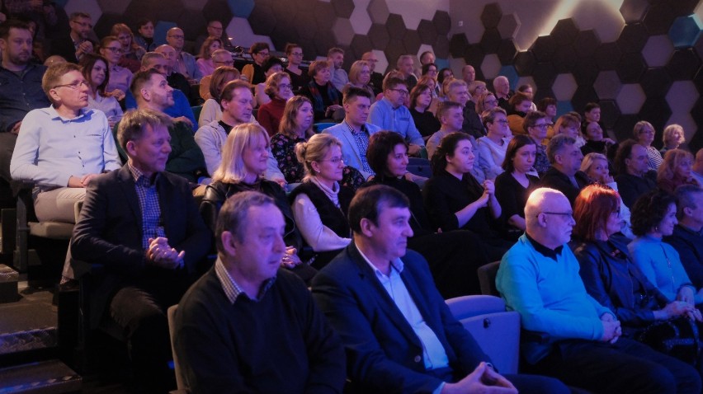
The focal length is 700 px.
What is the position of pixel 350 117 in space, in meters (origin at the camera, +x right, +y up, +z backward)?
(-0.01, 0.58, -5.09)

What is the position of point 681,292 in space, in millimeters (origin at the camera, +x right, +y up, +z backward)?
(1646, -476, -3506)

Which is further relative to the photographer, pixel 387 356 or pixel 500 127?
pixel 500 127

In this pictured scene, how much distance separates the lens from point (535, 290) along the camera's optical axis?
2764mm

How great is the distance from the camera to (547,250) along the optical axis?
288 cm

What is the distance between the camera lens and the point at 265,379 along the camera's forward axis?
6.21 feet

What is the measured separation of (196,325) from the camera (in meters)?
1.82

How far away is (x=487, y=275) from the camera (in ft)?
9.53

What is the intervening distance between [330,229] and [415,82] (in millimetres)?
5587

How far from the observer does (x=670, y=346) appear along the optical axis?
307 cm

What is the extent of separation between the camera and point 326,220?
3537 mm

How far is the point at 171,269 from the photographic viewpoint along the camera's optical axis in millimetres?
2807

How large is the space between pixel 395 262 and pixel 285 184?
1.76 metres

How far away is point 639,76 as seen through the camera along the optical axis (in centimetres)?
941

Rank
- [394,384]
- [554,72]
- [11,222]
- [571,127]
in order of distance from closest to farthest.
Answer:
[394,384] < [11,222] < [571,127] < [554,72]

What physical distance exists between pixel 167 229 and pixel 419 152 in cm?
340

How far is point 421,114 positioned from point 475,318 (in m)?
4.44

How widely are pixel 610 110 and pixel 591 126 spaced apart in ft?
6.96

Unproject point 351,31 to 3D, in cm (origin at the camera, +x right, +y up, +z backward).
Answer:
(-1, 239, -1016)

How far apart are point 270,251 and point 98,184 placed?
3.99 feet

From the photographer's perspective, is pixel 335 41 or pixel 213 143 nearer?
pixel 213 143

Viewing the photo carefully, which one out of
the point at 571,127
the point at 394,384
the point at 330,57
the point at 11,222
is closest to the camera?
the point at 394,384
